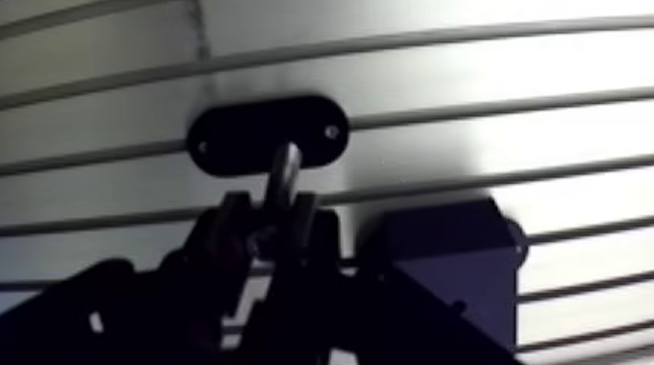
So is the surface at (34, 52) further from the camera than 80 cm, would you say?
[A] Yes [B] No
B

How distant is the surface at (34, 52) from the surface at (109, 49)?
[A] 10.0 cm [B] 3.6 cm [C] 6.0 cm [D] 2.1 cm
C

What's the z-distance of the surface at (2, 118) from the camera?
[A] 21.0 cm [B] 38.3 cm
B

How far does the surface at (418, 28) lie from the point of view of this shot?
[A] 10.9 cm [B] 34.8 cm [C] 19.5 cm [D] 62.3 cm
B

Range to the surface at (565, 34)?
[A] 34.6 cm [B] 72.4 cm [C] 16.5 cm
A

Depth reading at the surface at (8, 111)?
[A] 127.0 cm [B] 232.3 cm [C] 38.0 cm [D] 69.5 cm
C

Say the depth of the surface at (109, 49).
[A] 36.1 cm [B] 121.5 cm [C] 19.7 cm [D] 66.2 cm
A

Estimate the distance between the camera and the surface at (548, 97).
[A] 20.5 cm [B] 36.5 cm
B

